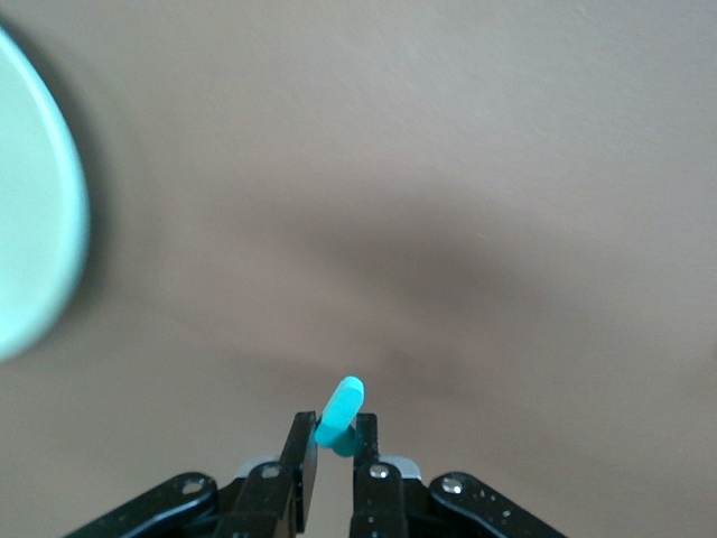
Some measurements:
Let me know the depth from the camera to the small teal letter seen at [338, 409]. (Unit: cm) Around 14.6 cm.
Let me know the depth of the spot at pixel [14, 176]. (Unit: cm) Around 22.1 cm.
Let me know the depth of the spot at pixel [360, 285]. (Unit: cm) Around 21.5 cm.
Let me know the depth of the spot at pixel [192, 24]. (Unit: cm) Around 19.5 cm.
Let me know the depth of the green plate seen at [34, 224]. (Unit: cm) Around 22.5 cm.
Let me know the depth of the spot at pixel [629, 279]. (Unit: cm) Around 19.6 cm.
